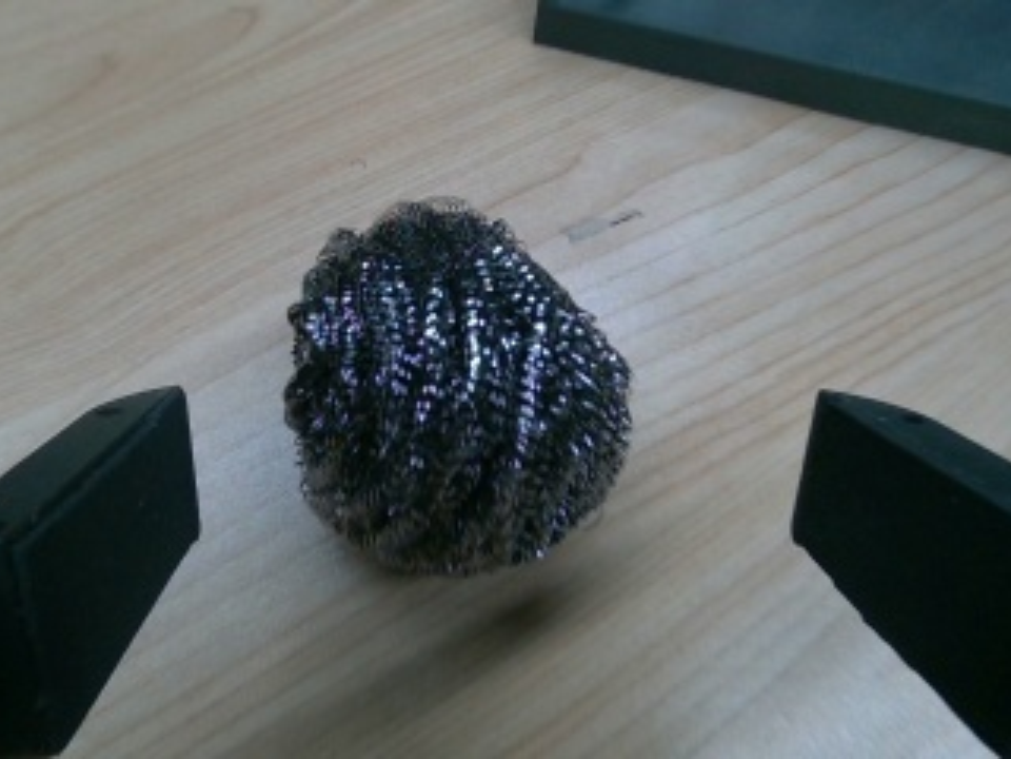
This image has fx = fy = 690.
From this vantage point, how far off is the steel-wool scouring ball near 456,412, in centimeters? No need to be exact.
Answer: 10
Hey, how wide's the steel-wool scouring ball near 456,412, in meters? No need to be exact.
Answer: 0.06
